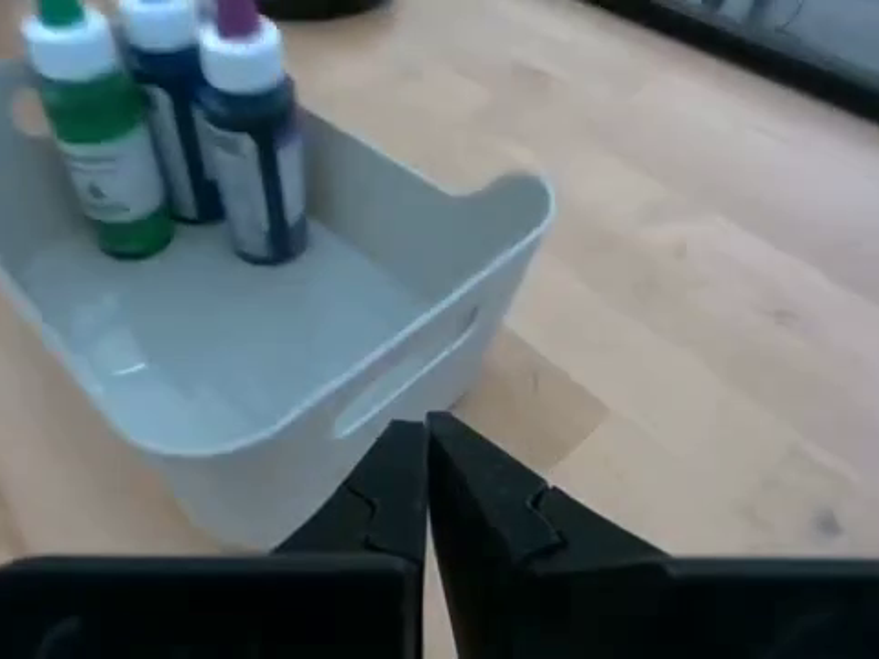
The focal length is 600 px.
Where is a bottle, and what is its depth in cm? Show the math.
Position in the image: (90, 92)
Endpoints: (55, 141), (143, 110)
Apparent size = sqrt((143 - 55)^2 + (141 - 110)^2) = 93 px
Physical size: about 3.3 cm
Distance from the camera = focal length * physical size / apparent size = 600 * 3.3 / 93 = 21.3 cm
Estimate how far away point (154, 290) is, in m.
0.251
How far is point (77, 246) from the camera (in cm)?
26.5
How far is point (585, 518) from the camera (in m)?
0.067
